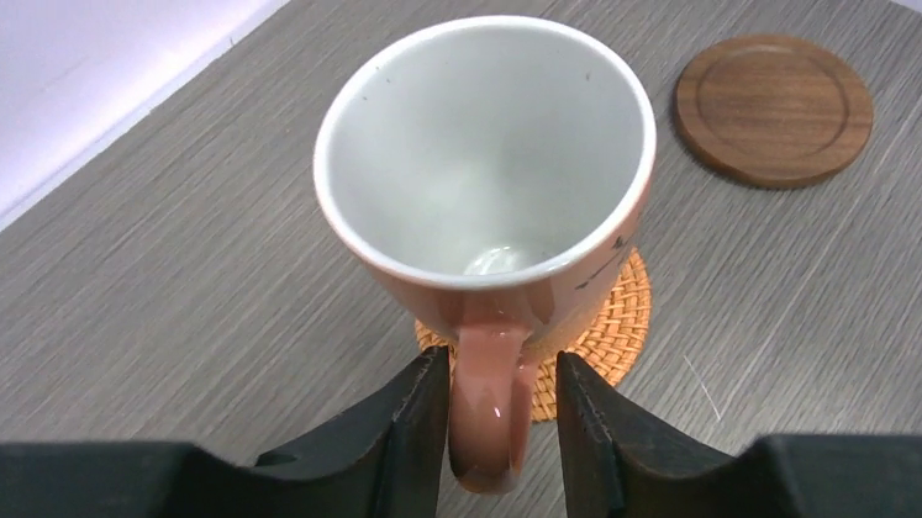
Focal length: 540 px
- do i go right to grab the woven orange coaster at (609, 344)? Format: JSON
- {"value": true}
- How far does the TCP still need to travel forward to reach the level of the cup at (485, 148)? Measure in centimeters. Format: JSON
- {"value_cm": 6.2}
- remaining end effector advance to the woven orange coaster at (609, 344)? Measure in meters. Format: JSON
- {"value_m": 0.040}
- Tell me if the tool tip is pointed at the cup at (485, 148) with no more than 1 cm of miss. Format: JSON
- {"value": false}
